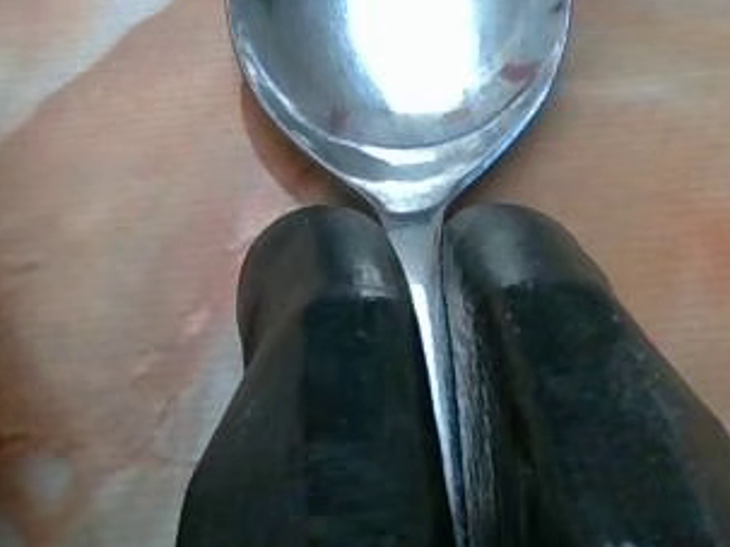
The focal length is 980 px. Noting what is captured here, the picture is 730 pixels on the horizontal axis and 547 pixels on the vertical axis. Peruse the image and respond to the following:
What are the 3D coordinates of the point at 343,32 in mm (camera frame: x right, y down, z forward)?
(-3, -31, 125)

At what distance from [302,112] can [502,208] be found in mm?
34

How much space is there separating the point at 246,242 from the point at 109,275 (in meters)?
0.016

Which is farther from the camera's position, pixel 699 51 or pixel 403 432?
pixel 699 51

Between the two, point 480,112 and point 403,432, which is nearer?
point 403,432

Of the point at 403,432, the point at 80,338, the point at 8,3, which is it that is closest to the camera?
the point at 403,432

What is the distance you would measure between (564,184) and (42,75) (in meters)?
0.068

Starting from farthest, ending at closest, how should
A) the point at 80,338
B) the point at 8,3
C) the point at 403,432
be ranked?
the point at 8,3
the point at 80,338
the point at 403,432

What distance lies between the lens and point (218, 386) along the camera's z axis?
10.4 cm

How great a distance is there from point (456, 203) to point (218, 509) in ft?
0.216

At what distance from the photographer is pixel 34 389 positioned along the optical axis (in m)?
0.103

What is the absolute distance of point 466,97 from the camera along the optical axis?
0.401 feet

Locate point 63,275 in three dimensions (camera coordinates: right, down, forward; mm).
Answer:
(-35, 0, 110)

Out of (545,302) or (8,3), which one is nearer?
(545,302)

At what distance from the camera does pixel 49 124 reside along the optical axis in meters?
0.121

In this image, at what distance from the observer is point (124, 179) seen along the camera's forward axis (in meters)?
0.117

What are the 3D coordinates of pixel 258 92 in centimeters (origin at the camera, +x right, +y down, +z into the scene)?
(-1.4, -2.4, 12.7)

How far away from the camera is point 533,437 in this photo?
64 mm

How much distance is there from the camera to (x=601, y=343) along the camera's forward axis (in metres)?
0.073

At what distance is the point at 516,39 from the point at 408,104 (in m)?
0.017

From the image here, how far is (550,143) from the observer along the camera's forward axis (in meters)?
0.117

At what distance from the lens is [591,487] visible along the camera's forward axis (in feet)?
0.198

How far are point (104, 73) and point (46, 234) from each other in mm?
25
